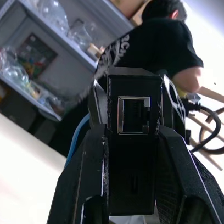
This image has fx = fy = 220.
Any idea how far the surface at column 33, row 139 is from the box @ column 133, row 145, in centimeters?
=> roughly 67.6 cm
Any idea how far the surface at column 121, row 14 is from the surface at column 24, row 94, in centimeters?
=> roughly 78.9 cm
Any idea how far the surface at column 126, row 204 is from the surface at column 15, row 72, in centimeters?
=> roughly 142.2 cm
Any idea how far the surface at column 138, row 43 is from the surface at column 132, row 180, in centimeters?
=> roughly 84.1 cm
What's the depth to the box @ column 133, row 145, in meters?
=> roughly 0.088 m
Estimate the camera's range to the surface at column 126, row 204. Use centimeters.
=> roughly 9.2 cm
